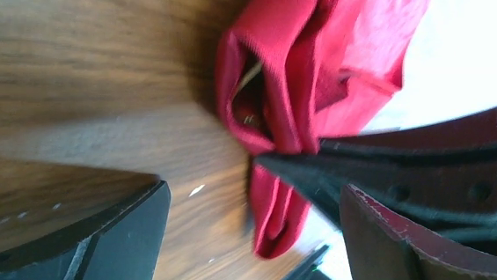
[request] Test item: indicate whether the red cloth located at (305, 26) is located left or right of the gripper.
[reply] right
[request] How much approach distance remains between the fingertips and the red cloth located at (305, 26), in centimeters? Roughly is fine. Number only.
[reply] 4
